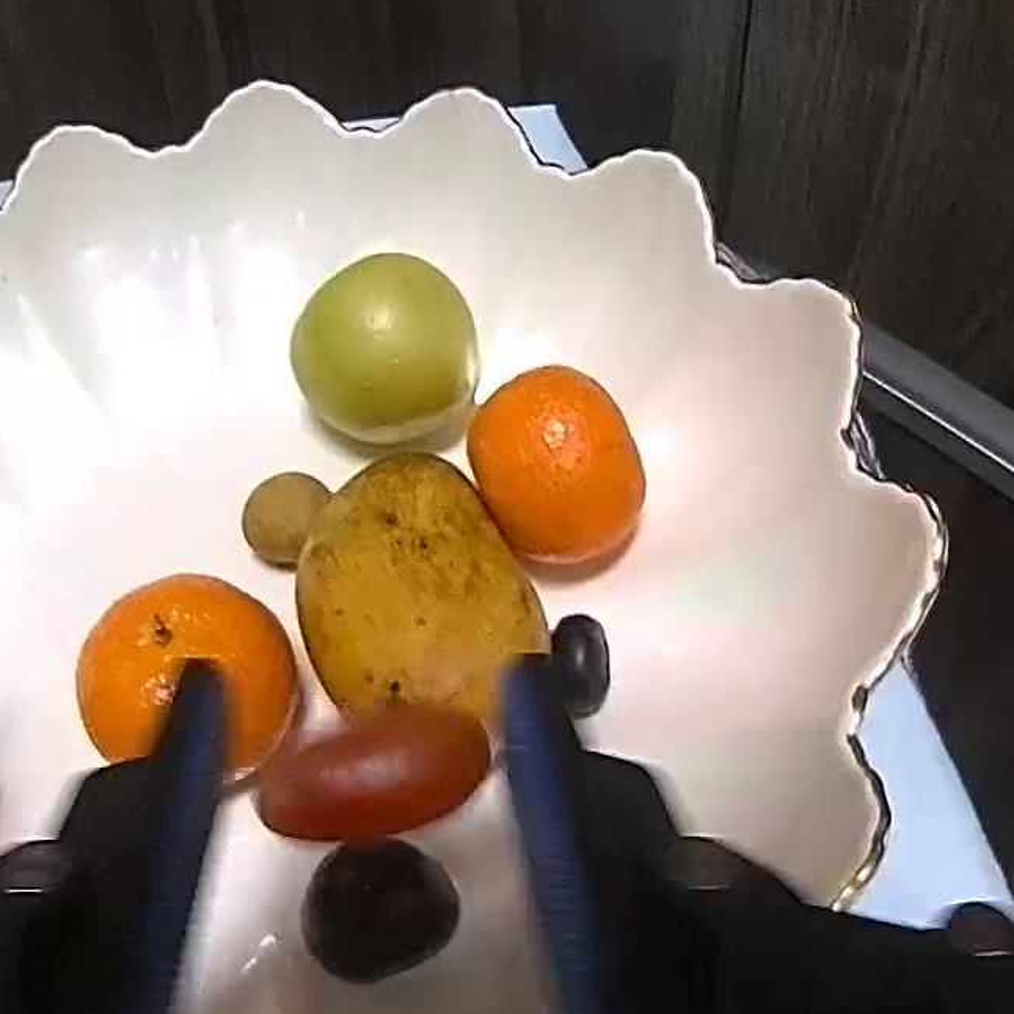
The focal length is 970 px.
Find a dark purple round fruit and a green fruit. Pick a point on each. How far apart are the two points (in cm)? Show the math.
Dark purple round fruit: at (379, 903), depth ≈ 15.8 cm
Green fruit: at (388, 344), depth ≈ 23.1 cm
Offset across the image ≈ 10.5 cm
Depth offset = 23.1 - 15.8 = 7.3 cm
Distance = sqrt(offset across the image^2 + depth offset^2) = sqrt(10.5^2 + 7.3^2) = 12.8 cm
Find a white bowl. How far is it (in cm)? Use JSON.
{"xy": [38, 407], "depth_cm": 27.7}
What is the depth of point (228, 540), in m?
0.251
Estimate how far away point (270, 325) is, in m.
0.285
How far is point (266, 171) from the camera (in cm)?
28.0
